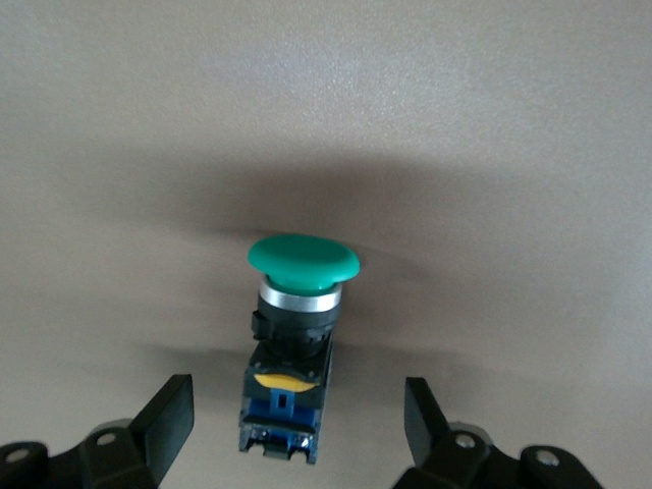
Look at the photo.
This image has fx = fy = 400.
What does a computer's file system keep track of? How files are stored and organized
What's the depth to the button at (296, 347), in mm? 134
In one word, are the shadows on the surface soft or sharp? Soft
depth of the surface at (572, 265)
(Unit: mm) 150
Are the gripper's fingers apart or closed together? The gripper's fingers are apart.
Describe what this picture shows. A push button with a green mushroom-shaped cap and a black and blue body lies on a plain pale surface, with two black gripper fingers at the bottom of the view.
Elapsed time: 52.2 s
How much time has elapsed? 52.2 s
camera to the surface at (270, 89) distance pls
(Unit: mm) 142
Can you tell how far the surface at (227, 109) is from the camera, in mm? 144
